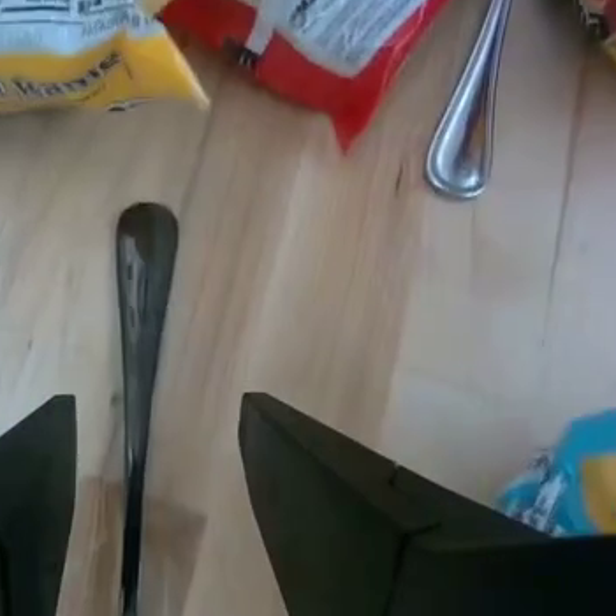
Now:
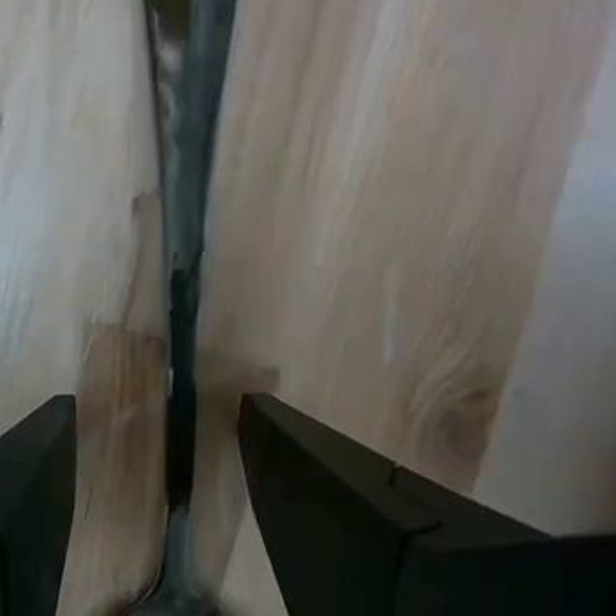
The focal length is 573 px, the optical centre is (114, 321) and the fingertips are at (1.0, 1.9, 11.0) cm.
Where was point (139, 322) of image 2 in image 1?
[111, 477]
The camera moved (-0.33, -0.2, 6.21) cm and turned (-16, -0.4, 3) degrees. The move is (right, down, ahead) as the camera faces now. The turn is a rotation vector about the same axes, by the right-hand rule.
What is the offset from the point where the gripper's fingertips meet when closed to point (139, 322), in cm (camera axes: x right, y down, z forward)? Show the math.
Match in image 1: (111, 477)
Lens distortion: small
Corrected for the turn = (111, 477) rotated by (16, 0.4, -3) degrees = (119, 313)
Shift in x = 119 - 139 = -20 px
Pixels from centre = 119 - 114 = 5 px
Depth = (focal length * move right - pixels from centre * move ahead) / shift = (573 * (-0.33) - 5 * 6.21) / (-20) = (-189.09 - 31.05) / (-20) = -220.14 / (-20) = 11.0 cm
Right of the camera = (x - centre x) * depth / focal length = (139 - 114) * 11.0 / 573 = 0.5 cm
Down from the camera = (y - centre y) * depth / focal length = (322 - 321) * 11.0 / 573 = 0.0 cm
From the fingertips = (right, down, depth) - fingertips = (0.5, 0.0, 11.0) - (1.0, 1.9, 11.0) = (-0.5, -1.9, 0.0) cm
Between the fingers? maybe
